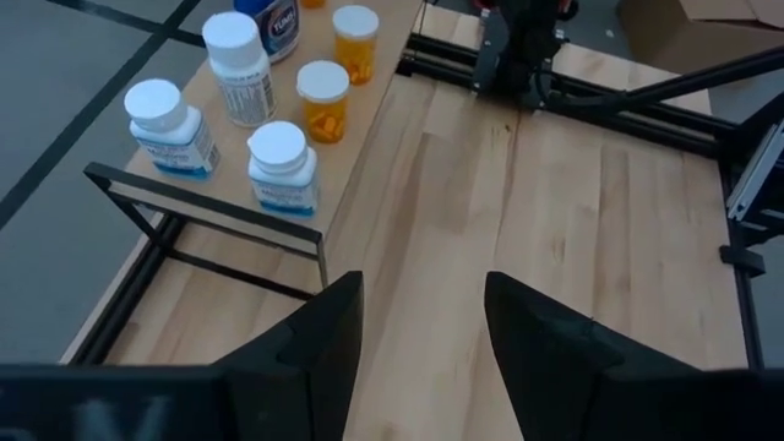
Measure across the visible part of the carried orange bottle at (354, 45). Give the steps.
True span ~ 3.9 cm
Edges: (336, 45), (375, 45)
Span in pixels = 375 - 336 = 39 px
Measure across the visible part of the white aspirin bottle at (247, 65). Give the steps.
True span ~ 4.7 cm
Edges: (215, 77), (268, 58)
Span in pixels = sqrt((268 - 215)**2 + (77 - 58)**2) = 56 px
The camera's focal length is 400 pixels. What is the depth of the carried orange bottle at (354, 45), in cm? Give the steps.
Distance = focal length * true span / span in pixels = 400 * 3.9 / 39 = 40.0 cm
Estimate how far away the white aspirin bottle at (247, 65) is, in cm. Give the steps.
Distance = focal length * true span / span in pixels = 400 * 4.7 / 56 = 33.6 cm
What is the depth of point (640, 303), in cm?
51.4
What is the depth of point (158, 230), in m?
0.464
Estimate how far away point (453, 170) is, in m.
0.577
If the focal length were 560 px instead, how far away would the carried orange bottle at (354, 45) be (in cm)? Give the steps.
Distance = focal length * true span / span in pixels = 560 * 3.9 / 39 = 56.0 cm
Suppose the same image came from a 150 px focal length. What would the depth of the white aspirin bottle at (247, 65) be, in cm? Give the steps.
Distance = focal length * true span / span in pixels = 150 * 4.7 / 56 = 12.6 cm
